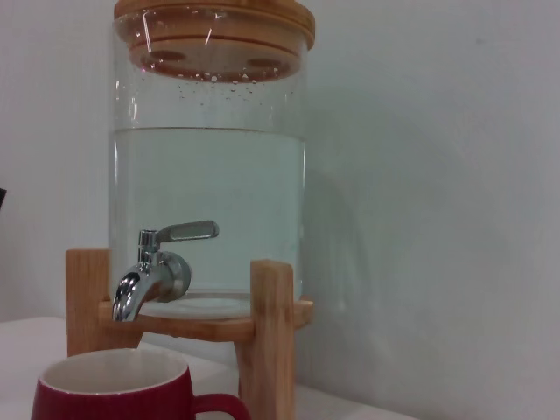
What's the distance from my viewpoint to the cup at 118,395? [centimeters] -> 26.6 cm
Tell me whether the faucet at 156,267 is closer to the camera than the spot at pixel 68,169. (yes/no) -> Yes
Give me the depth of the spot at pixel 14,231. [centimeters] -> 86.4 cm
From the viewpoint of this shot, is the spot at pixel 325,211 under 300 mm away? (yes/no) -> No
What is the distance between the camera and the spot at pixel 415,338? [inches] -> 18.2 in
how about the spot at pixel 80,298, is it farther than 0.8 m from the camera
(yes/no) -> No
